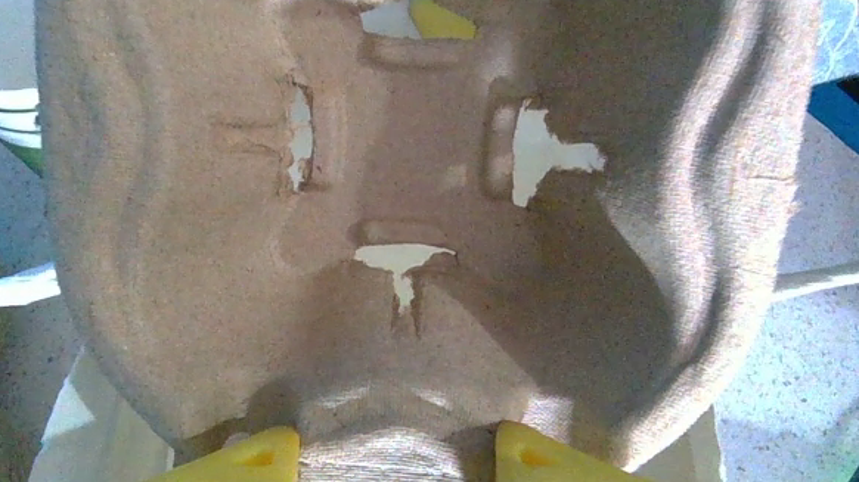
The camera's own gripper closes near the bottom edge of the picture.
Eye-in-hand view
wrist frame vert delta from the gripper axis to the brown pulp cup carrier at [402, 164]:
3.3 centimetres up
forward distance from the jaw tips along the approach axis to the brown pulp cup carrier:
5.2 centimetres
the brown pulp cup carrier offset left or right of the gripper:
0.1 centimetres to the right
